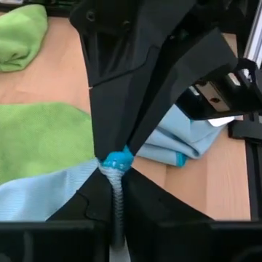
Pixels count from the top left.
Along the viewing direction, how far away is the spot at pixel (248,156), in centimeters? 30.8 cm
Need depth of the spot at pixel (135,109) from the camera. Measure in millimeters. 100 mm
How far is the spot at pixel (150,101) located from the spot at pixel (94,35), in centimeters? 4.6 cm
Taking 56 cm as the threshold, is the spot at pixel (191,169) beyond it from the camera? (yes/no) no
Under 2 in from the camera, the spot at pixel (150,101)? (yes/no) no
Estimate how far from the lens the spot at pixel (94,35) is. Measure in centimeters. 11.9 cm
